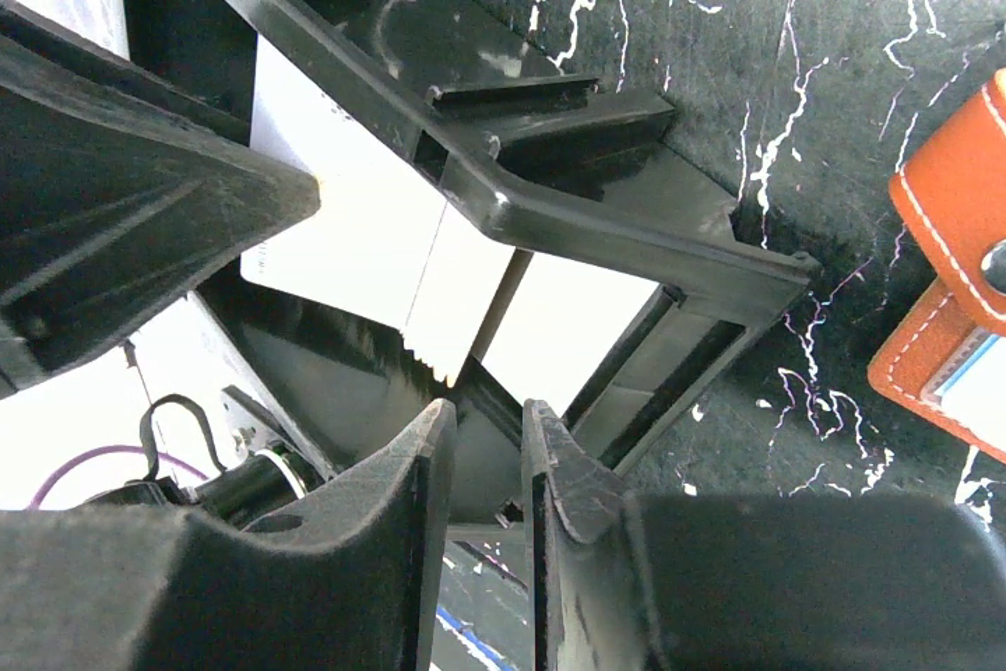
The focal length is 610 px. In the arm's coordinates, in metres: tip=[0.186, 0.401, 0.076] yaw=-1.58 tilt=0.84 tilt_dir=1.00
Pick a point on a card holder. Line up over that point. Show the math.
Card holder: pixel (1002, 181)
Going straight down, the gripper lands at: (562, 368)
Offset right in the image ≈ 0.082 m
Offset up in the image ≈ 0.063 m
Image right, in the arm's axes = (cos(yaw), sin(yaw)) = (cos(-1.58), sin(-1.58)) = (-0.009, -1.000)
Image up, in the arm's axes = (-sin(yaw), cos(yaw)) = (1.000, -0.009)
Move = offset right × image right + offset up × image up = 0.082 × (-0.009, -1.000) + 0.063 × (1.000, -0.009) = (0.062, -0.083) m
New position = tip + move = (0.186, 0.401) + (0.062, -0.083) = (0.248, 0.318) m
Distance to move = √(0.062² + (-0.083)²) = 0.104 m
Lined up already (within 0.02 m)? 0.104 ≥ 0.02, so no
